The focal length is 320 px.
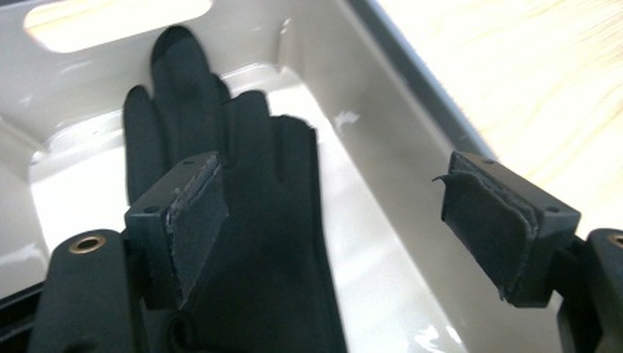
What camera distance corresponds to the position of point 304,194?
0.632 ft

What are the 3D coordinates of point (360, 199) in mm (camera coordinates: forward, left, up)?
(198, -30, -14)

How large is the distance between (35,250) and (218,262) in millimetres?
94

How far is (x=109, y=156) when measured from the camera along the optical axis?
0.189 metres

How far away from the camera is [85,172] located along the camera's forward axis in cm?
18.4

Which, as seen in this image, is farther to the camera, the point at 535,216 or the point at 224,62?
the point at 224,62

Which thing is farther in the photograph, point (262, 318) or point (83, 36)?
point (83, 36)

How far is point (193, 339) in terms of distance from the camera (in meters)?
0.160

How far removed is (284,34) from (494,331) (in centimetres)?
20.9

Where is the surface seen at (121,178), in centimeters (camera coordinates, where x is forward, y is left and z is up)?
(18.5, 11.1, -0.1)

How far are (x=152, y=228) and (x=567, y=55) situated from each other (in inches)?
14.02

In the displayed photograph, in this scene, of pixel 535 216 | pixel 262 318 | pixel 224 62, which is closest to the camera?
pixel 535 216

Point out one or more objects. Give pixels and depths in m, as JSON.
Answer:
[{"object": "glove", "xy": [243, 221], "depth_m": 0.183}]

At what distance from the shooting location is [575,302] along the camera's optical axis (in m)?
0.065

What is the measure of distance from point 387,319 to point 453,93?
6.79 inches

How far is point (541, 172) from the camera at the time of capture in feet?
0.748

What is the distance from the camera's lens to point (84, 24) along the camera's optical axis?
218 mm

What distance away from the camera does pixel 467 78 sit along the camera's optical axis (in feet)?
0.828
